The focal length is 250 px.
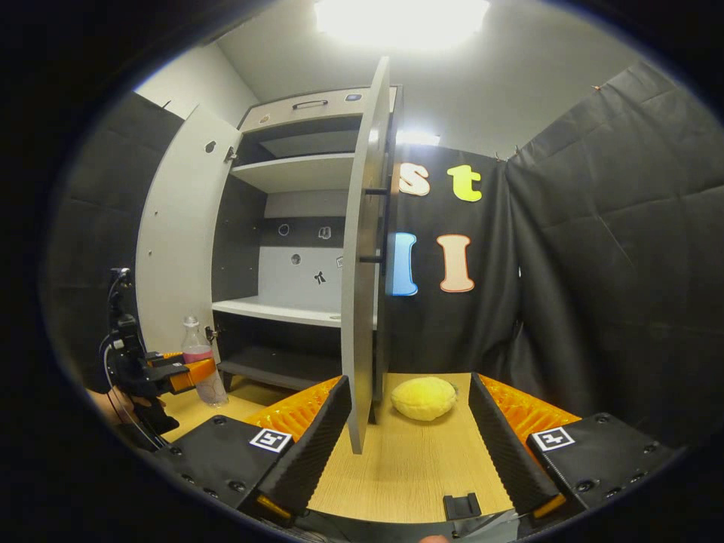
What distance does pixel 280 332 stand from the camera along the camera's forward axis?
860 millimetres

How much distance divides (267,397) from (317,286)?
19.51 inches

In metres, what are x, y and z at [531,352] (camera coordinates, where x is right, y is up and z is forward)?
(0.738, -0.418, 0.818)

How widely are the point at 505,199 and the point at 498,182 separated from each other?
12.5 centimetres

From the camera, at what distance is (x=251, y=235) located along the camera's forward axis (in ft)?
2.684

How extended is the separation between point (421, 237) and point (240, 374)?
37.76 inches

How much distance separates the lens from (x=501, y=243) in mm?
1024

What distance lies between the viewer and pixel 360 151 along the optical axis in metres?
0.281

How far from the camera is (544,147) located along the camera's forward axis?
714 millimetres

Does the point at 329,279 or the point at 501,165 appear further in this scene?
the point at 501,165

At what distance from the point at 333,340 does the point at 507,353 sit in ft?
2.708

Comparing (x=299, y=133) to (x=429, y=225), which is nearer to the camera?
(x=299, y=133)

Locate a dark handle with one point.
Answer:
[386,228]

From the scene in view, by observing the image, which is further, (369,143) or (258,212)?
(258,212)

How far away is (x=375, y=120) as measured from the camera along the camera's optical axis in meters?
0.301

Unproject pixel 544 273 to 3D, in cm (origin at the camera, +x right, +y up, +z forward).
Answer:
(74.5, -0.5, 77.9)

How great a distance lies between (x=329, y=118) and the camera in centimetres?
58.4

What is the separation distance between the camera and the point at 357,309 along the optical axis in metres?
0.308
